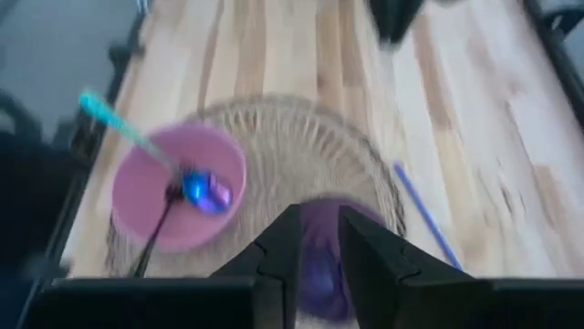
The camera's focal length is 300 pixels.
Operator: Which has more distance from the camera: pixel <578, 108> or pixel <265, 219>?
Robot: pixel <578, 108>
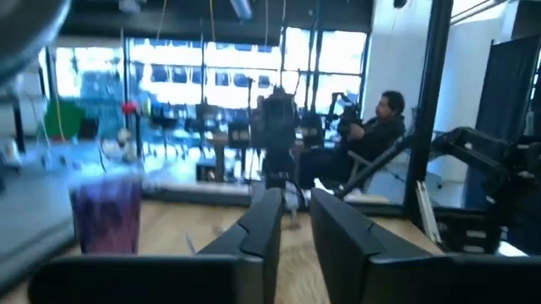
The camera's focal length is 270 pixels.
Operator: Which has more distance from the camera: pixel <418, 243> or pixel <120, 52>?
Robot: pixel <120, 52>
